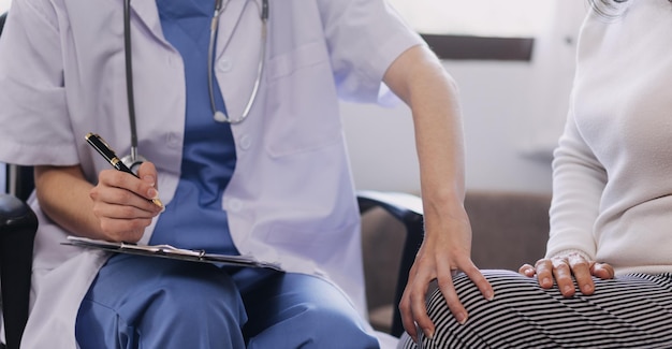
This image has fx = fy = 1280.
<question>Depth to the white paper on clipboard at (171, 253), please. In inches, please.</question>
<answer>62.7 in from the camera.</answer>
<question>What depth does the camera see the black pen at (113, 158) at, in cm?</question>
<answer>I'd say 164.6 cm.</answer>
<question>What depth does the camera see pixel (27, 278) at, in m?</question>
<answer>Somewhere near 1.750 m.</answer>
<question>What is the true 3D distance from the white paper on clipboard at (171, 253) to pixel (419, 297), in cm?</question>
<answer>Just about 32.5 cm.</answer>
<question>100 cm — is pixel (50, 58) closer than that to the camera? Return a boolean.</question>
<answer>false</answer>
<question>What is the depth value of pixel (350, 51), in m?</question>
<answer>It's roughly 1.943 m from the lens.</answer>
